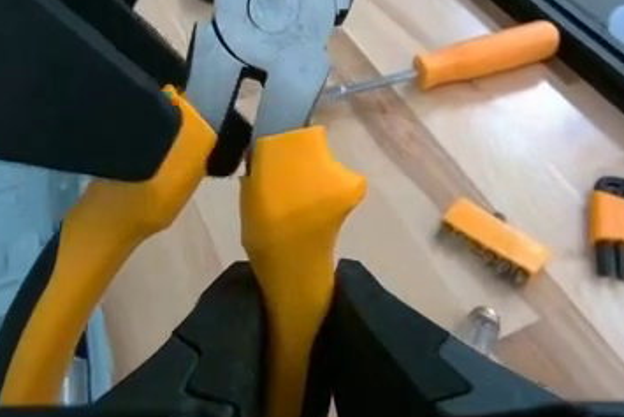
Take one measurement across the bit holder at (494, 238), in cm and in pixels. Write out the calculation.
Actual size ≈ 4.9 cm
Opposite edges: (445, 212), (538, 271)
Size in pixels = √((538 - 445)² + (271 - 212)²) = 110 px
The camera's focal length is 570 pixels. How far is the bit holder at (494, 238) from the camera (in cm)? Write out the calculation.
Distance from the camera = focal length × actual size / size in pixels = 570 × 4.9 / 110 = 25.4 cm
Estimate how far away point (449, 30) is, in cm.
37.9
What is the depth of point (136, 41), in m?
0.115
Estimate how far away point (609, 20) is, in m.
1.488
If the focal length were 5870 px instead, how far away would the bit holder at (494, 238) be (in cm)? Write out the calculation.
Distance from the camera = focal length × actual size / size in pixels = 5870 × 4.9 / 110 = 261.5 cm
